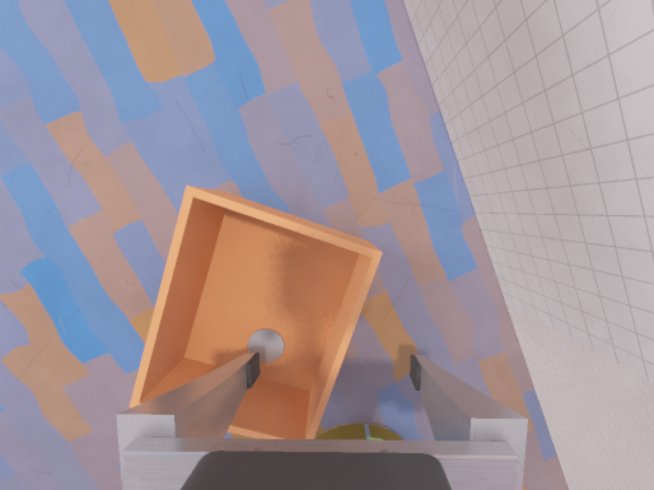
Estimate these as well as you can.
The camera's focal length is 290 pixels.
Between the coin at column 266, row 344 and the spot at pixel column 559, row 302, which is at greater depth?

The spot at pixel column 559, row 302 is the farther one.

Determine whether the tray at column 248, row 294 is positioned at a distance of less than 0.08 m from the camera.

no

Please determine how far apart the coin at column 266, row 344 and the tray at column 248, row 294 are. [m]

About 0.031 m.

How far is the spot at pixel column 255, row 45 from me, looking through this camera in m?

0.155 m, roughly.

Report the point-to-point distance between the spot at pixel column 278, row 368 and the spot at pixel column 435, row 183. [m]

They're about 0.143 m apart.

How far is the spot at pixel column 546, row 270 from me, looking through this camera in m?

Its depth is about 0.561 m.

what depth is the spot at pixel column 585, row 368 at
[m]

Maybe 1.144 m.

